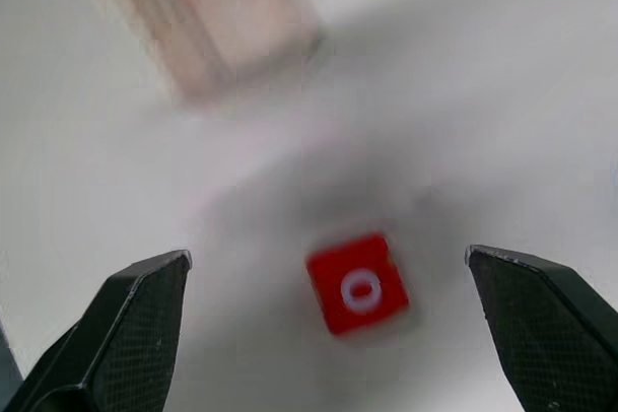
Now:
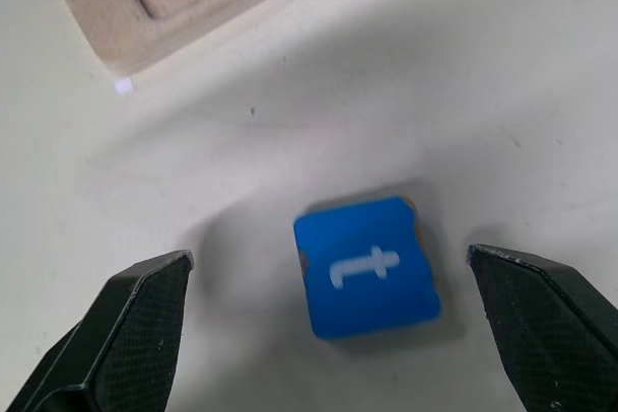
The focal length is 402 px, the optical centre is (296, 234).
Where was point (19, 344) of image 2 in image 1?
hidden
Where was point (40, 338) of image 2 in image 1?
hidden
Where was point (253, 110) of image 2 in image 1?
[293, 162]
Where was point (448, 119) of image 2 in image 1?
[433, 175]
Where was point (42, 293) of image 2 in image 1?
hidden
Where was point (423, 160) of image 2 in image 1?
[415, 205]
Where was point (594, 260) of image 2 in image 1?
hidden
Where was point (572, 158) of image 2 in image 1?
[516, 207]
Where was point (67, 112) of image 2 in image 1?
[150, 157]
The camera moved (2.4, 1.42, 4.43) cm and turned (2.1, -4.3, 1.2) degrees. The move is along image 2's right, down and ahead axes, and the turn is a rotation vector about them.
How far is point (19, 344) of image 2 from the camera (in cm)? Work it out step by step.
Match in image 1: hidden, so can't triangulate
Estimated depth ~ 11.5 cm
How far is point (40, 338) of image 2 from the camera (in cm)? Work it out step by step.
Match in image 1: hidden, so can't triangulate
Estimated depth ~ 11.5 cm
